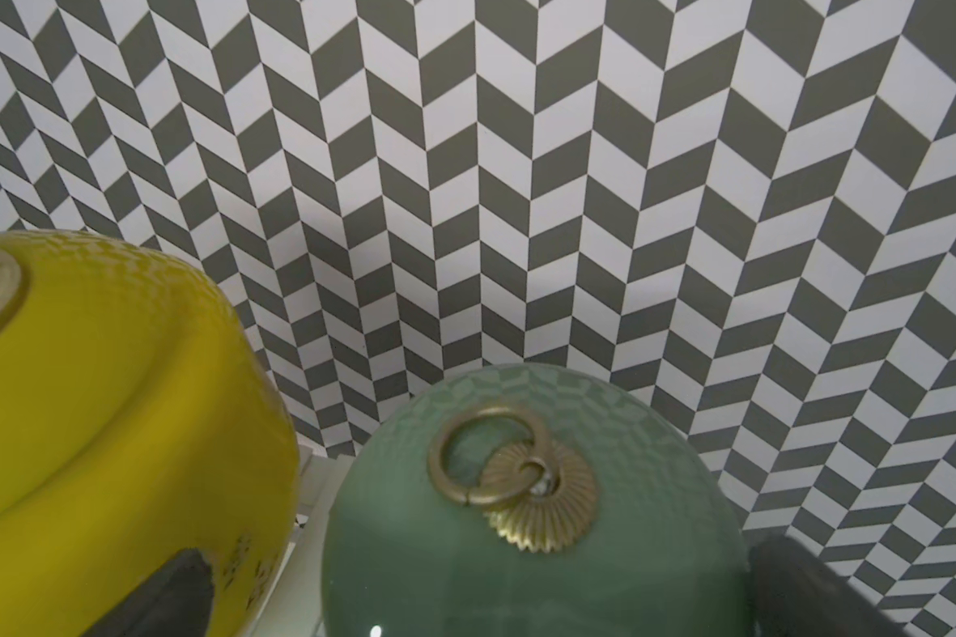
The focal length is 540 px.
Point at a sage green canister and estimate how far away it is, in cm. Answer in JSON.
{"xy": [475, 625], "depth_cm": 7.8}
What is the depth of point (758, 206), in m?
0.223
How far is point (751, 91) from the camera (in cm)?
19.9
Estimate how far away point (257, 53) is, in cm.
23.4
